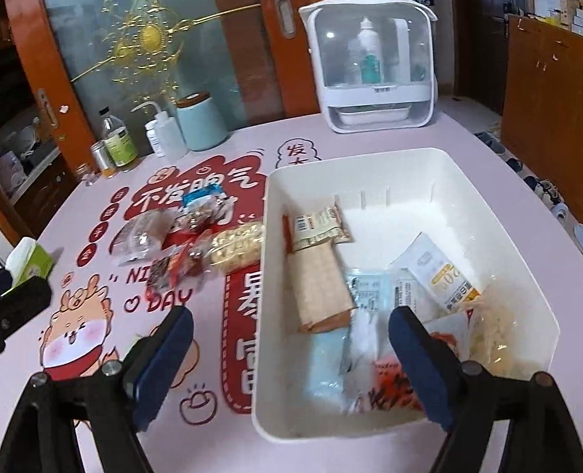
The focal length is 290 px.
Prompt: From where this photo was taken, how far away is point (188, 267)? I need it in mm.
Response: 341 millimeters

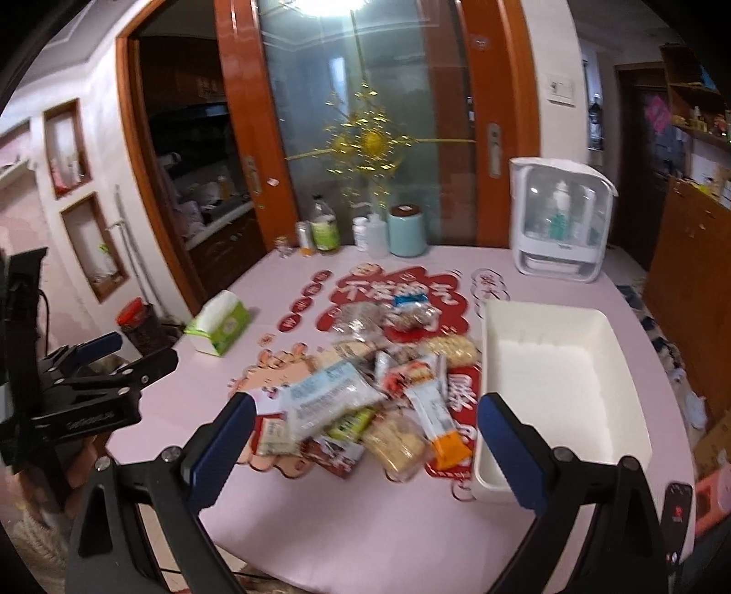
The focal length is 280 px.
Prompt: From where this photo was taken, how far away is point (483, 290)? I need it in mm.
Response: 624 millimeters

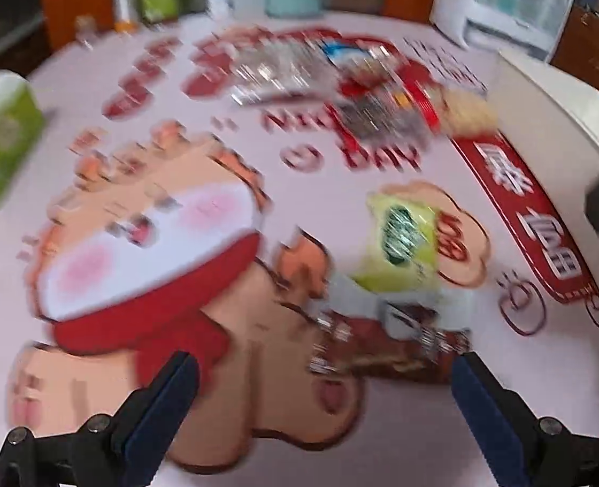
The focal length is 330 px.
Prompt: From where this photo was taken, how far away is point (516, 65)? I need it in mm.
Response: 252 millimeters

